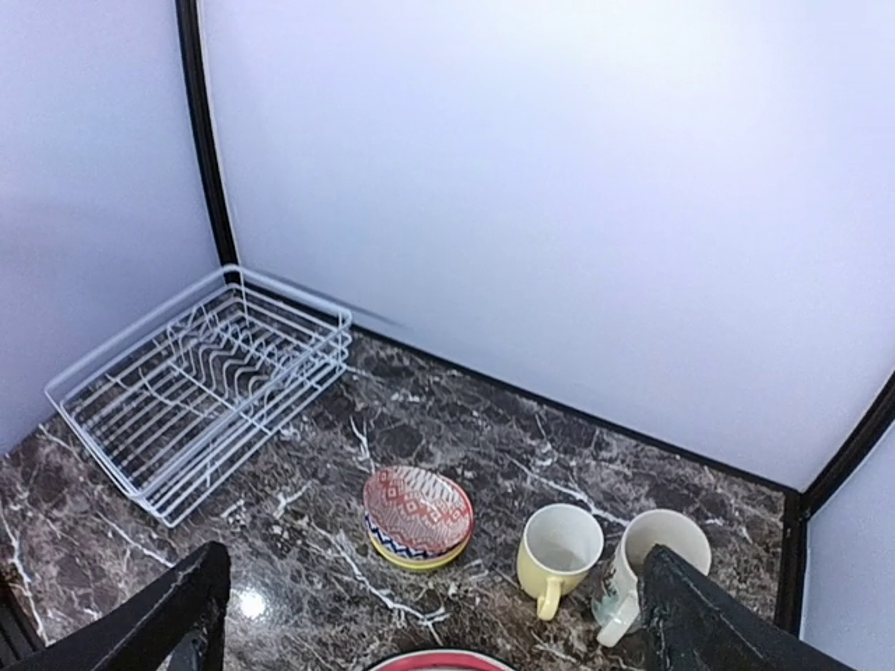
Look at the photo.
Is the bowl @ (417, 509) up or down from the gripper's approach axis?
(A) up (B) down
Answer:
B
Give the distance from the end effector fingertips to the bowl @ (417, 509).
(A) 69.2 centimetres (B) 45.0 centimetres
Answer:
B
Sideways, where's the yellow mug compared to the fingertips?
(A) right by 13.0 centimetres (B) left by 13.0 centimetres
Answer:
A
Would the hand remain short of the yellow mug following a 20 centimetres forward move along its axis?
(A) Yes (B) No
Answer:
A
